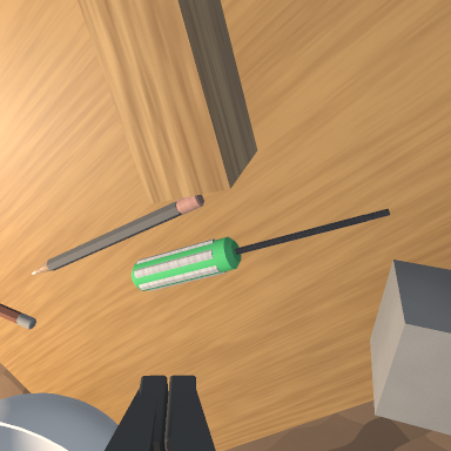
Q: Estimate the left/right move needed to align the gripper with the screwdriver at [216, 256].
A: 0.6 in right
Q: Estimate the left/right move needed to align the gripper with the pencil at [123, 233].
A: 1.4 in left
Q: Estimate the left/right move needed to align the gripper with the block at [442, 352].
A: 4.1 in right
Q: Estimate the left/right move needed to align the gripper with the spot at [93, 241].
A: 2.2 in left
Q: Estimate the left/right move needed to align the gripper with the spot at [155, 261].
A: 0.7 in left
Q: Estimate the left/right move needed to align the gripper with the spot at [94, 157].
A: 2.0 in left
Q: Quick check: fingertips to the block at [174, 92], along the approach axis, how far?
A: 3.0 in
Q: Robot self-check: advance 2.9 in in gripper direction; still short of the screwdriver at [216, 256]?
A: yes
